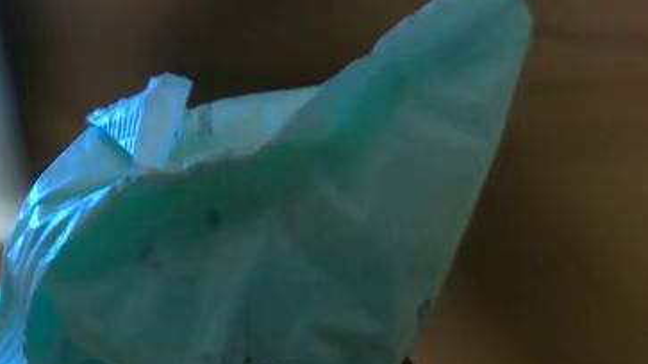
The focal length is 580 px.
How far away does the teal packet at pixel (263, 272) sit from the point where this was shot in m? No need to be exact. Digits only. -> 0.07
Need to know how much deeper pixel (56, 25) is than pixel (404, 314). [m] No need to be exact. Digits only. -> 0.13
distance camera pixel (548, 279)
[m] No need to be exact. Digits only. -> 0.24
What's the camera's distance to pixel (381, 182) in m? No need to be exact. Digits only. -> 0.07
